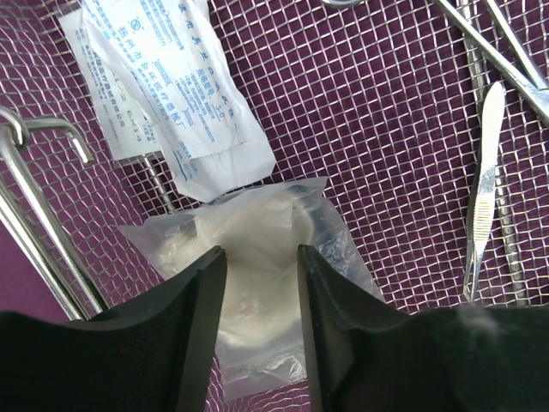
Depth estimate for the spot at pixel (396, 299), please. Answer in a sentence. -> In camera coordinates, the spot at pixel (396, 299) has a depth of 17.3 centimeters.
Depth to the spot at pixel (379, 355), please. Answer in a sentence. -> The spot at pixel (379, 355) has a depth from the camera of 4.6 centimeters.
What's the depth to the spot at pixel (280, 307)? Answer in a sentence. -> From the viewpoint of this photo, the spot at pixel (280, 307) is 19.3 centimeters away.
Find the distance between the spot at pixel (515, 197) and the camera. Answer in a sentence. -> The distance between the lens and the spot at pixel (515, 197) is 14.4 centimeters.
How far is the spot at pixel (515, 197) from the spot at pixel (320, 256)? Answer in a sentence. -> The 3D distance between the spot at pixel (515, 197) and the spot at pixel (320, 256) comes to 9.2 centimeters.
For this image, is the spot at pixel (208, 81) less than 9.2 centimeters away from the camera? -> no
